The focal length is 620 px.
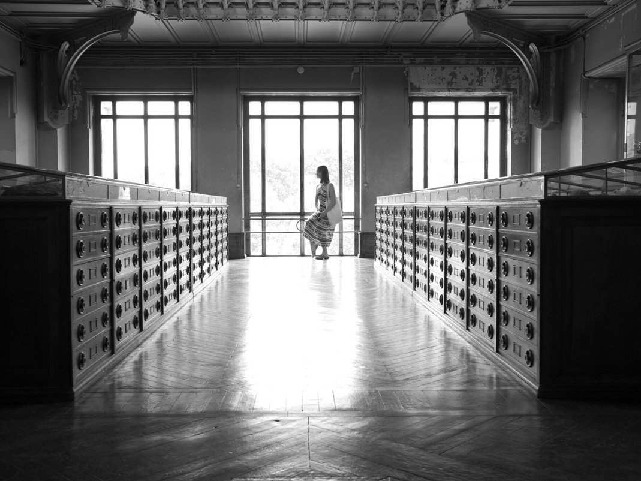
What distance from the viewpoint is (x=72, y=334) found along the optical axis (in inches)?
140

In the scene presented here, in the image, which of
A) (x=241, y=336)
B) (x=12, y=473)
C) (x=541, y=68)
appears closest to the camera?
(x=12, y=473)

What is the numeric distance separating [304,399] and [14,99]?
1108 centimetres

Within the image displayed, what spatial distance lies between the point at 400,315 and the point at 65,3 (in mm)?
8605

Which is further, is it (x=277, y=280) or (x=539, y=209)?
(x=277, y=280)

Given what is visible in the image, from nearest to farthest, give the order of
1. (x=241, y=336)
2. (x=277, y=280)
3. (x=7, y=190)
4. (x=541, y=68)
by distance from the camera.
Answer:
1. (x=7, y=190)
2. (x=241, y=336)
3. (x=277, y=280)
4. (x=541, y=68)

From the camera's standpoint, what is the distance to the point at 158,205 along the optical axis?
599 cm

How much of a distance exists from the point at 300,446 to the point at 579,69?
1189 centimetres

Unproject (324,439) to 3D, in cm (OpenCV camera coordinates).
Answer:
(2, 95, 292)

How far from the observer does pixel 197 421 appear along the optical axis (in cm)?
320

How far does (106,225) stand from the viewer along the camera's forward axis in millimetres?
4287

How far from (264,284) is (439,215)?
3.50 metres

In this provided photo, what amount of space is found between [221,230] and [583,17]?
795cm

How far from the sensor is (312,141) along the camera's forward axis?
14.6 metres

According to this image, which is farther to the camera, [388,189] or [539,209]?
[388,189]

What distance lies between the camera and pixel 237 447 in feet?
9.25

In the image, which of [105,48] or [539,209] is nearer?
[539,209]

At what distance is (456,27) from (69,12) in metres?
7.57

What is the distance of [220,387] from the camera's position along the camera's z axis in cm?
386

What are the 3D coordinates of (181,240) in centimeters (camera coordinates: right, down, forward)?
(-167, 0, 743)

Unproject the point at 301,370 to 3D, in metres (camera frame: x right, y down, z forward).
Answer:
(-0.13, 0.90, 4.25)

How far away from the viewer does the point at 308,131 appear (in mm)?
14608

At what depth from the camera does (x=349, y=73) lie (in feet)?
46.4
